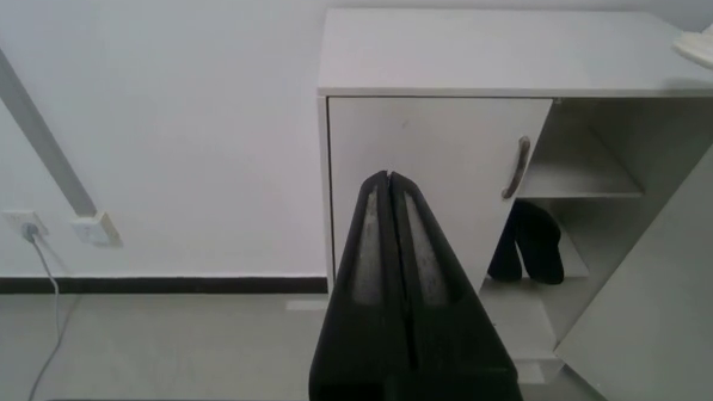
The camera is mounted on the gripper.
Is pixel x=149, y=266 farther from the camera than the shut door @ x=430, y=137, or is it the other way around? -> pixel x=149, y=266
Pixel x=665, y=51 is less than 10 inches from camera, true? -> no
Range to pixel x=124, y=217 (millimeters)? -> about 977 millimeters
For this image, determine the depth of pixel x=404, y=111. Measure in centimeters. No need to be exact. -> about 46 centimeters
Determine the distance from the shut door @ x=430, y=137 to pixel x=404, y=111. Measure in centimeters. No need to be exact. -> about 5 centimeters
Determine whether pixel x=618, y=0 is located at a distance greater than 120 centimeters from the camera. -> no
